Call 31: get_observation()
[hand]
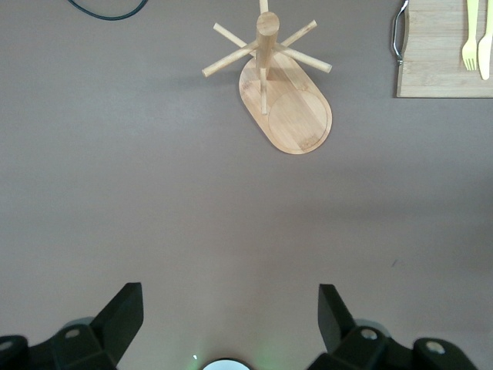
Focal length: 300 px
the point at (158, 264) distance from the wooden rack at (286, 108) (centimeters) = 44.3
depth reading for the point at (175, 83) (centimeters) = 60.2
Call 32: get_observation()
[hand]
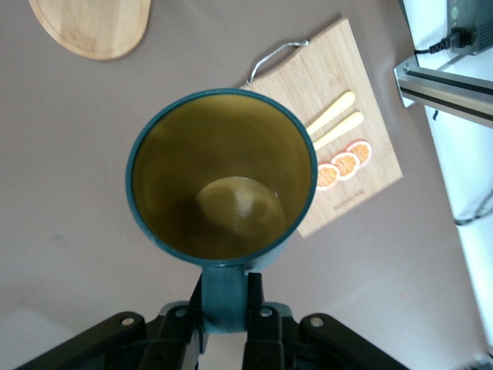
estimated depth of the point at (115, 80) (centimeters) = 42.5
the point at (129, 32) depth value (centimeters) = 39.3
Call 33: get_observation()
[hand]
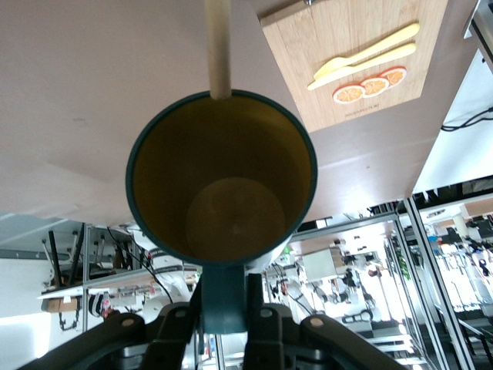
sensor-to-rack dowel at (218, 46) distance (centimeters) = 11.6
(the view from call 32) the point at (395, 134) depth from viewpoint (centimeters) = 56.8
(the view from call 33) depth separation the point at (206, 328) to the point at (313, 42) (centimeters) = 30.4
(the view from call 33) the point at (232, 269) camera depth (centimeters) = 12.9
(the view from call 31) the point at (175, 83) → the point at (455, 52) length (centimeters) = 54.8
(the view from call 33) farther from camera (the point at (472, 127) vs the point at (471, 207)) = point at (471, 207)
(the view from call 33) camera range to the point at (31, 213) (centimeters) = 89.3
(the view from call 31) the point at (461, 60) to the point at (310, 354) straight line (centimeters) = 71.3
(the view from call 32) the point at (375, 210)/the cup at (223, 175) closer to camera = cup at (223, 175)
